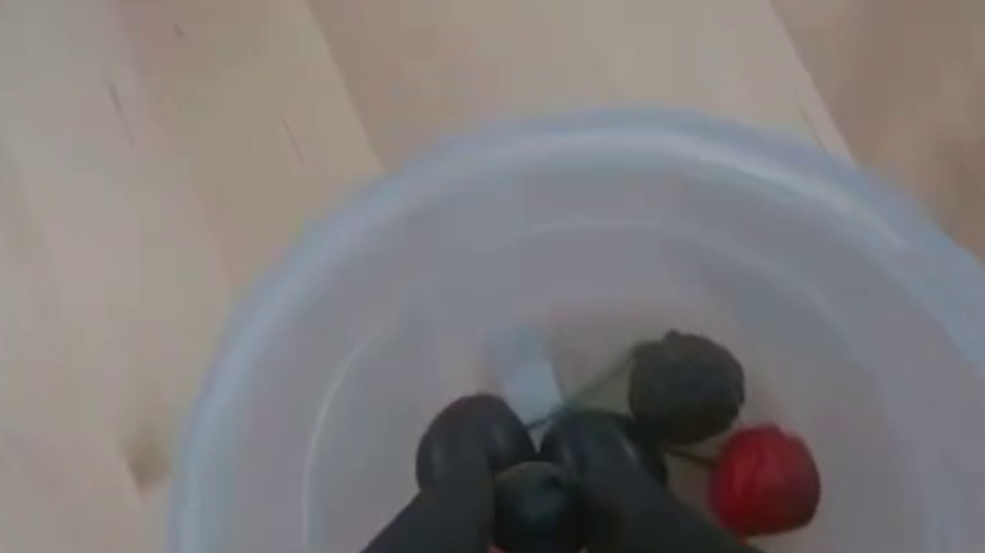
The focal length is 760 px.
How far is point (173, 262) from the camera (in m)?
0.193
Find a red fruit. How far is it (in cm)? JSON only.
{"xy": [764, 477], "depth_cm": 15.2}
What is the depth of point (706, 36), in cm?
16.5
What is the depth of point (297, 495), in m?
0.183
